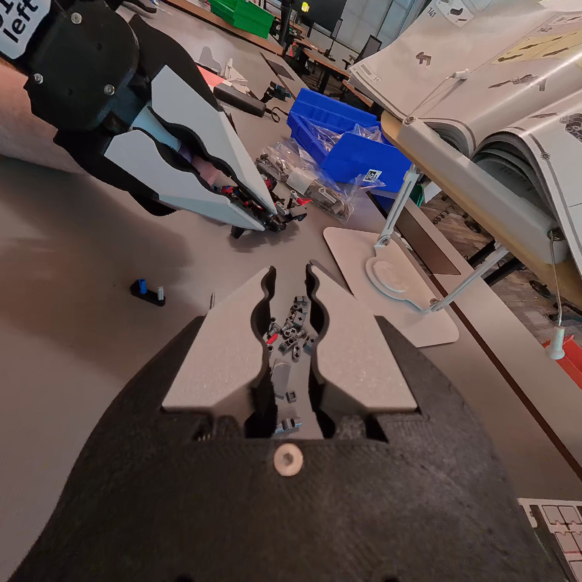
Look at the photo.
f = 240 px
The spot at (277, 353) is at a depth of 24.0 cm.
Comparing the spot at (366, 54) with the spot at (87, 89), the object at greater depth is the spot at (366, 54).
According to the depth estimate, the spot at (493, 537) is 4.0 cm from the camera.
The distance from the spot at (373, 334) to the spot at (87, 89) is 20.3 cm.
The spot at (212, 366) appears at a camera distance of 7.3 cm.
